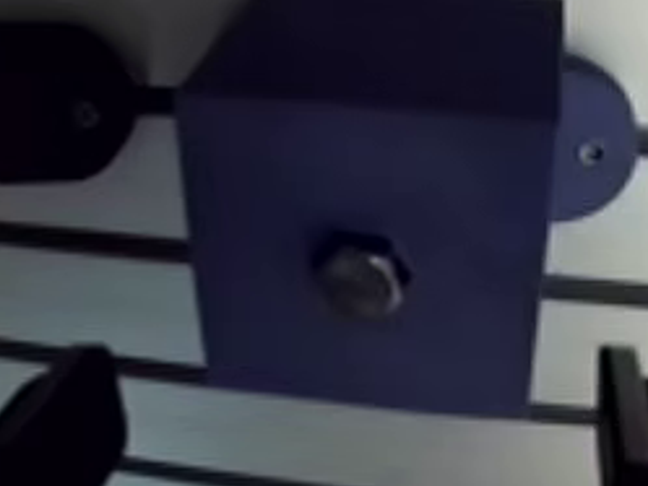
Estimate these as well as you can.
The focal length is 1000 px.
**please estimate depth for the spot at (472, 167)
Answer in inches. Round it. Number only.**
7

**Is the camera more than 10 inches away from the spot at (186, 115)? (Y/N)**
N

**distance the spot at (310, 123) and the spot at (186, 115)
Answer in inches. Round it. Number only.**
1

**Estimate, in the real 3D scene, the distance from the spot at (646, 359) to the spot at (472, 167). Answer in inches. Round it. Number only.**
5

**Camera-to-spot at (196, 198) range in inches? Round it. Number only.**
8

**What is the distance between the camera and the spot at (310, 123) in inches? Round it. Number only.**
7

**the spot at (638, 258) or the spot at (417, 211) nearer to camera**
spot at (417, 211)

